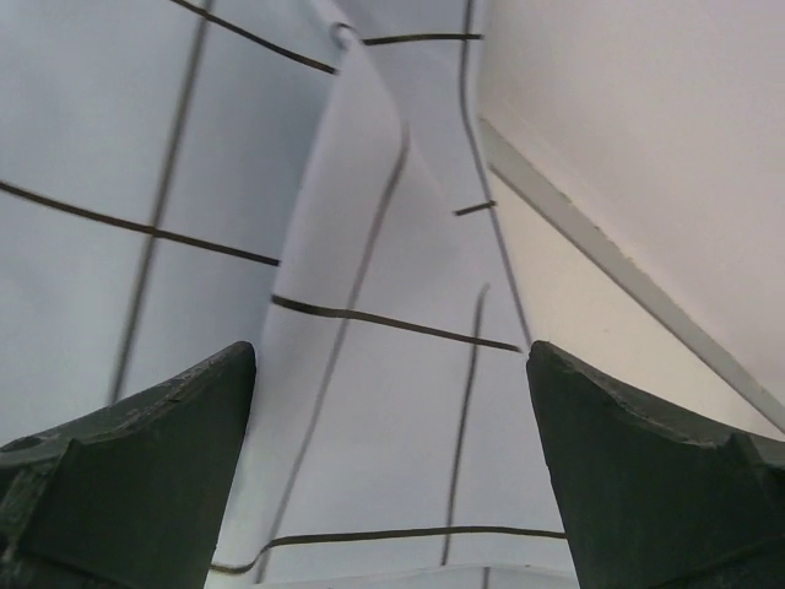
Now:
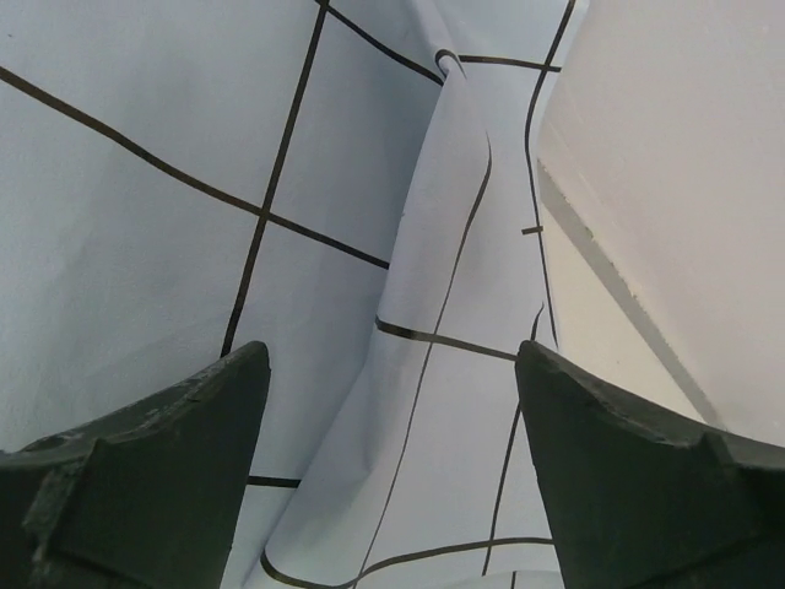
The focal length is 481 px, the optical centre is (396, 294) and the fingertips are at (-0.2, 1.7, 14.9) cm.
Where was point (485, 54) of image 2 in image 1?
[394, 34]
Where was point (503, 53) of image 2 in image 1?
[414, 30]
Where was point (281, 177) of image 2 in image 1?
[170, 194]
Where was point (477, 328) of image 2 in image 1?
[407, 306]
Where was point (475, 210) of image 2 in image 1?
[392, 188]
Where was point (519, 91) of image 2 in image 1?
[444, 66]
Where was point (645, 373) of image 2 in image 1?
[643, 339]
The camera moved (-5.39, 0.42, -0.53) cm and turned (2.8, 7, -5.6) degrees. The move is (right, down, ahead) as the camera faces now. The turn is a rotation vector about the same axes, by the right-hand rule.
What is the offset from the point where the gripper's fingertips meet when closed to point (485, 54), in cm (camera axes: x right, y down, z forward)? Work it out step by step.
Match in image 1: (394, 34)
Lens distortion: small
Without the rotation = (394, 34) rotated by (-2.8, -7, 5.6) degrees = (360, 61)
Parallax in x = 360 − 485 = -125 px
Pixels from centre = 360 − 396 = -36 px
Depth = (focal length × move right − pixels from centre × move ahead) ÷ parallax = (481 × (-5.39) − (-36) × (-0.53)) ÷ (-125) = (-2592.59 − 19.08) ÷ (-125) = -2611.67 ÷ (-125) = 20.9 cm
Right of the camera = (x − centre x) × depth ÷ focal length = (485 − 396) × 20.9 ÷ 481 = 3.9 cm
Down from the camera = (y − centre y) × depth ÷ focal length = (54 − 294) × 20.9 ÷ 481 = -10.4 cm
From the fingertips = (right, down, depth) − fingertips = (3.9, -10.4, 20.9) − (-0.2, 1.7, 14.9) = (4.1, -12.1, 6.0) cm
Between the fingers? no
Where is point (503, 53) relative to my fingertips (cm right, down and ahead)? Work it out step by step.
Match in image 1: (414, 30)
Lens distortion: small
Without the rotation = (414, 30) rotated by (-2.8, -7, 5.6) degrees = (379, 60)
Parallax in x = 379 − 503 = -124 px
Pixels from centre = 379 − 396 = -17 px
Depth = (focal length × move right − pixels from centre × move ahead) ÷ parallax = (481 × (-5.39) − (-17) × (-0.53)) ÷ (-124) = (-2592.59 − 9.01) ÷ (-124) = -2601.6 ÷ (-124) = 21.0 cm
Right of the camera = (x − centre x) × depth ÷ focal length = (503 − 396) × 21.0 ÷ 481 = 4.7 cm
Down from the camera = (y − centre y) × depth ÷ focal length = (53 − 294) × 21.0 ÷ 481 = -10.5 cm
From the fingertips = (right, down, depth) − fingertips = (4.7, -10.5, 21.0) − (-0.2, 1.7, 14.9) = (4.9, -12.2, 6.1) cm
Between the fingers? no
